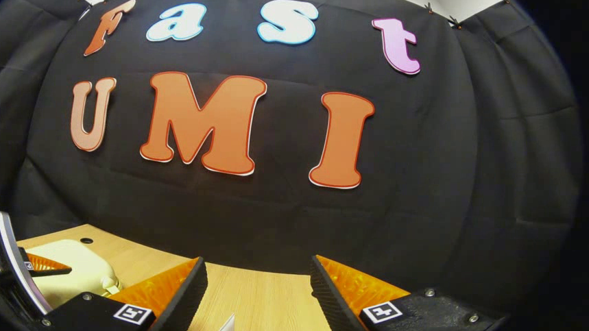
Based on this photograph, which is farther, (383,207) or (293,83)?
(383,207)

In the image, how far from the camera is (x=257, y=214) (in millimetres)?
597

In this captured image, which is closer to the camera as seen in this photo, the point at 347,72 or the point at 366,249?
the point at 347,72

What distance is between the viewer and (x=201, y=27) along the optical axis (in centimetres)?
53.5

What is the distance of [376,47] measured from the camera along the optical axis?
0.590 metres

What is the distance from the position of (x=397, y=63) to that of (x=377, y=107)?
216mm

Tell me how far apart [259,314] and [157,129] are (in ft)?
2.078

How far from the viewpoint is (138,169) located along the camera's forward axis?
537 millimetres

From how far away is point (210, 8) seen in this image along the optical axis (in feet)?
1.756

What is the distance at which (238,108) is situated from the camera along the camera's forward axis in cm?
54.4

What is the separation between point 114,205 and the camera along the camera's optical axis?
1.784ft

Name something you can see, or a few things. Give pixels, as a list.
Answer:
- suitcase [78, 263]

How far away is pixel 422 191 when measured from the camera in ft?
2.084

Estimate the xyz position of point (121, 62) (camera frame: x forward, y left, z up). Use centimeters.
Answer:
(49.9, 58.0, 42.0)

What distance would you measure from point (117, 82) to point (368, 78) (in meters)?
0.810

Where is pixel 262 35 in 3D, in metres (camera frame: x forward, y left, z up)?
(0.553, 0.078, 0.450)

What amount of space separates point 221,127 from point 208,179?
16.6 centimetres
